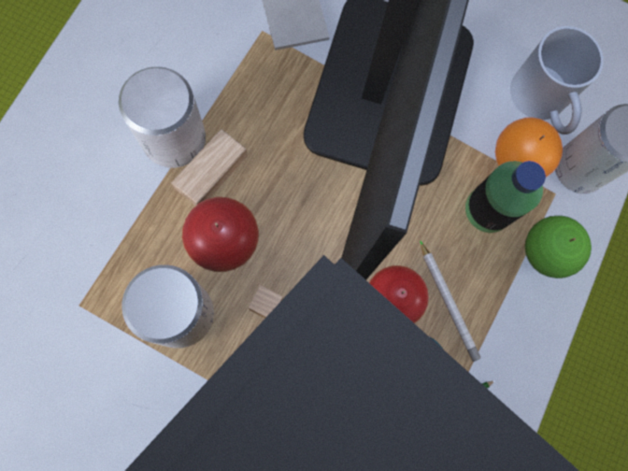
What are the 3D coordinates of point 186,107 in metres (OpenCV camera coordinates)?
(-0.127, -0.129, 0.639)

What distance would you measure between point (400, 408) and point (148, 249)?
54.2cm

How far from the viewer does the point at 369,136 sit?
74.8 cm

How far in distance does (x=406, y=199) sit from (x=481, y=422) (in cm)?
8.4

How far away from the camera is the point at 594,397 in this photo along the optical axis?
136.2 cm

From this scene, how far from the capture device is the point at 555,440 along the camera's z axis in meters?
1.339

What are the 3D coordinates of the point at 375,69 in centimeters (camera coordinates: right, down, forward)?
(6.6, -18.0, 68.2)

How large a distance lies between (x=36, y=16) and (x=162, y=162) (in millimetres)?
1003

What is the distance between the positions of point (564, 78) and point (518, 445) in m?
0.665

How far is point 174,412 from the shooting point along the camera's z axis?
681mm

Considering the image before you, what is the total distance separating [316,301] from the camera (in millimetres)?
228

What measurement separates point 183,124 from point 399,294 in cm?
28.0

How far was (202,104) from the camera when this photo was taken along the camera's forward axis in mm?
758

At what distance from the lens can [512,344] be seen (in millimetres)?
713

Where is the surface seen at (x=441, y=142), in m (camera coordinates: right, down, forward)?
(0.153, -0.111, 0.751)

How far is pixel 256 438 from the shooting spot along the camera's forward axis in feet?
0.714

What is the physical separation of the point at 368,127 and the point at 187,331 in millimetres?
324

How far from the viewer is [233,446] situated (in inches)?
8.53
